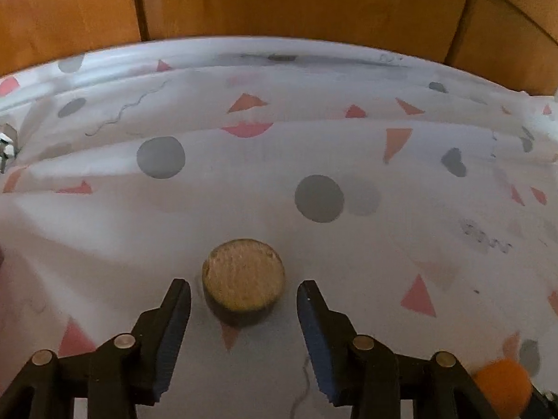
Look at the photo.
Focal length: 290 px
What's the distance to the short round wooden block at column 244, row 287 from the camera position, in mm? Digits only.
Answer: 112
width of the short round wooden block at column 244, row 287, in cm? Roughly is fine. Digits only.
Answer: 3
